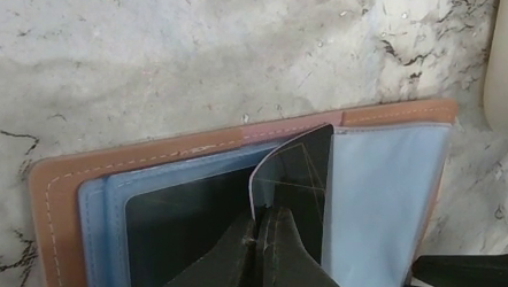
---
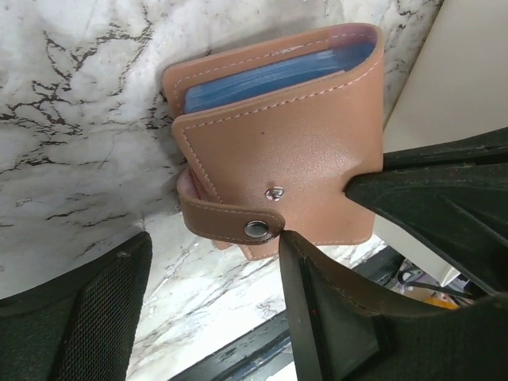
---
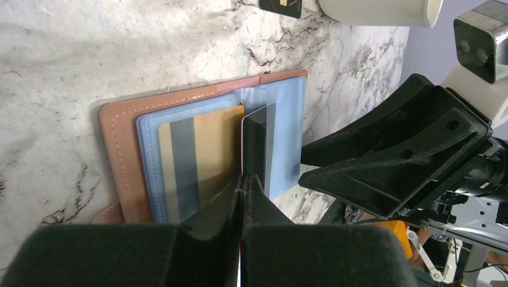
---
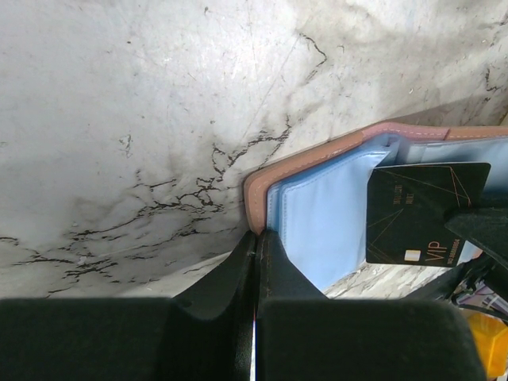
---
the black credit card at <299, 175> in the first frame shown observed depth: 164mm
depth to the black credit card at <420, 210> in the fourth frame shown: 174mm
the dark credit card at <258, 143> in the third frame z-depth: 161mm
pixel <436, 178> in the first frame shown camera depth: 212mm
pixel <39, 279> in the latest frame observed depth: 108mm
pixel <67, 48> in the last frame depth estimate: 76mm
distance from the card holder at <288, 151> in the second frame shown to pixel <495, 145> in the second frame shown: 78mm
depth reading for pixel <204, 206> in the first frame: 147mm
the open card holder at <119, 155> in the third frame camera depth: 104mm
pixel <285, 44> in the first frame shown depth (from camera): 151mm
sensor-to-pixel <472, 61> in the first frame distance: 213mm
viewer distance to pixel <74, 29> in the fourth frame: 75mm
